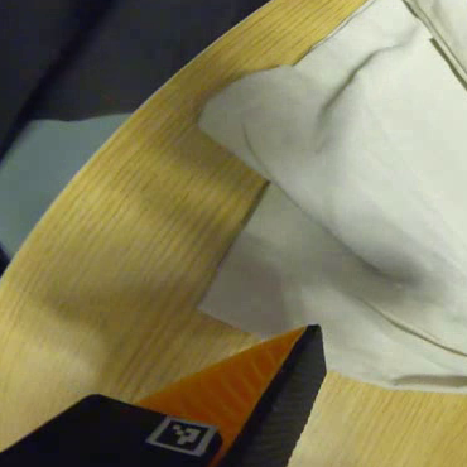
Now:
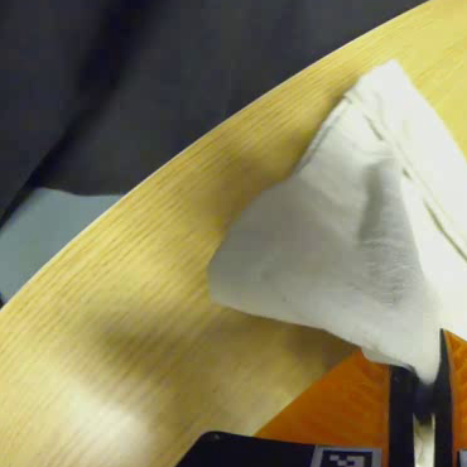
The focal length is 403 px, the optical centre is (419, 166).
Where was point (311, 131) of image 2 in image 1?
[351, 9]
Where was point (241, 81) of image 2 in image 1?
out of view
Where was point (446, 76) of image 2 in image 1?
out of view
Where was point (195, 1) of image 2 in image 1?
out of view
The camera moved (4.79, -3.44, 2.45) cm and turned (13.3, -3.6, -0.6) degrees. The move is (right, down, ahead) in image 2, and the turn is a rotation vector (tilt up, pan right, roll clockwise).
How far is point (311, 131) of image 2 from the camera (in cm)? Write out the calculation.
Same point in image 1: (351, 9)
Lens distortion: too large to triangulate
Estimated depth ≈ 24.3 cm
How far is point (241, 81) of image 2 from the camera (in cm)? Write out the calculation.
Same point in image 1: out of view, so can't triangulate
Estimated depth ≈ 48.0 cm
